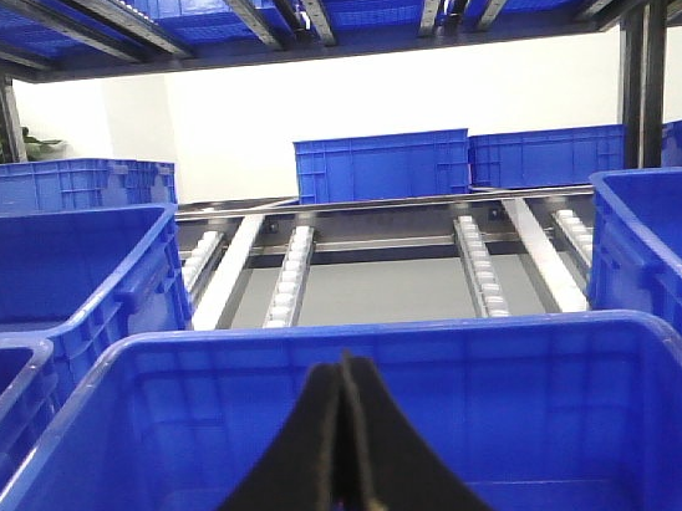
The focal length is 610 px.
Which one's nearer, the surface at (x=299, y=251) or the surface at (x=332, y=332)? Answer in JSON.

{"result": "surface at (x=332, y=332)"}

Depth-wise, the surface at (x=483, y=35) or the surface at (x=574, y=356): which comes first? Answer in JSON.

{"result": "surface at (x=574, y=356)"}

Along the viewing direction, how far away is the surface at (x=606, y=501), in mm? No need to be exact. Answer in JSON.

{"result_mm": 494}

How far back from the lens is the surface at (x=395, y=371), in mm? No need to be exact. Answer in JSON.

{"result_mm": 480}

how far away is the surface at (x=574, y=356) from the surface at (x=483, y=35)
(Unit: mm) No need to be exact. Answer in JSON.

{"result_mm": 1523}

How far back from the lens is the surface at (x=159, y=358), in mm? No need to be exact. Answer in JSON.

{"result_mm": 493}

